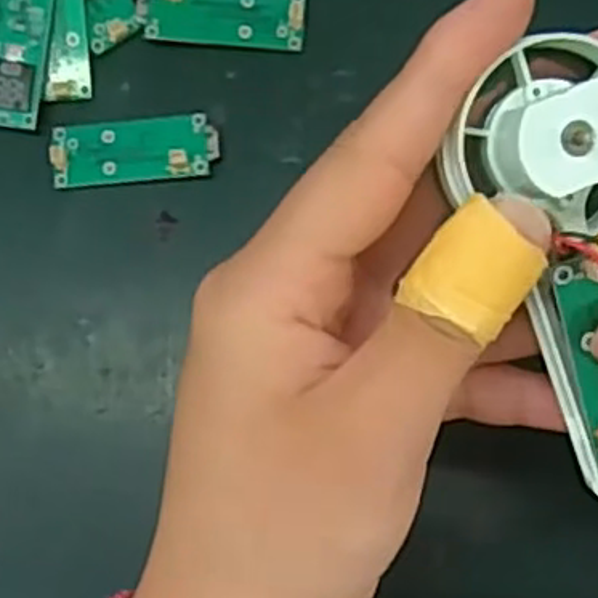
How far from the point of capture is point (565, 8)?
305mm

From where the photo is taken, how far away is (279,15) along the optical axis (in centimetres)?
30.8

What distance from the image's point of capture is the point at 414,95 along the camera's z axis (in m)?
0.179

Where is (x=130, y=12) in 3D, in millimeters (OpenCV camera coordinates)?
(-52, -87, 310)

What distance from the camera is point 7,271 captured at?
30.2 cm

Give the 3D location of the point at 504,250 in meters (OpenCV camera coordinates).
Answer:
(0.037, -0.008, 0.178)

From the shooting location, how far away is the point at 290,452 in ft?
0.579

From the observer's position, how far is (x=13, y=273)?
11.86 inches

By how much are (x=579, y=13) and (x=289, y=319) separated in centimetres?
17.1

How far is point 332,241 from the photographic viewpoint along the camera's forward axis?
183 millimetres

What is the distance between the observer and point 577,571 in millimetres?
276

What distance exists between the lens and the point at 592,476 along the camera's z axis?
0.202m

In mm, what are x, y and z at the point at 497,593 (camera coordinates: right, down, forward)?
(58, 86, 276)

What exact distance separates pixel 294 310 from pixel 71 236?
0.136 metres

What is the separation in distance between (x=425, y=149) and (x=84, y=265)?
0.484 feet
